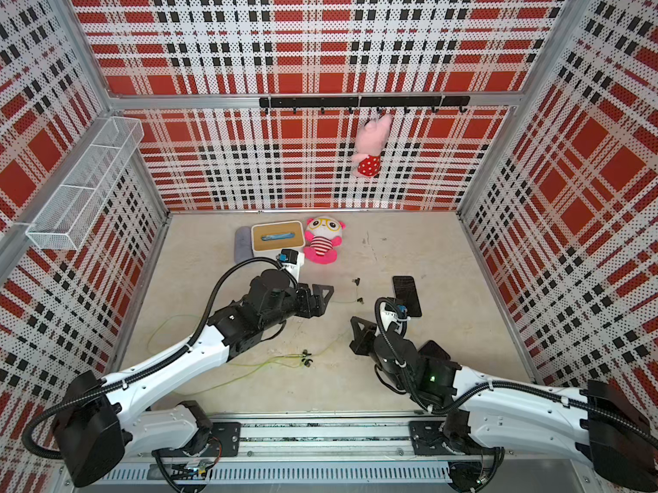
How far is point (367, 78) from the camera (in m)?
0.886
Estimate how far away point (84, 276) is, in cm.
83.0
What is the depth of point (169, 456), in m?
0.725
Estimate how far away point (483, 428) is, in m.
0.605
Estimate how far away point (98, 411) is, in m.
0.464
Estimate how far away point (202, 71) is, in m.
0.863
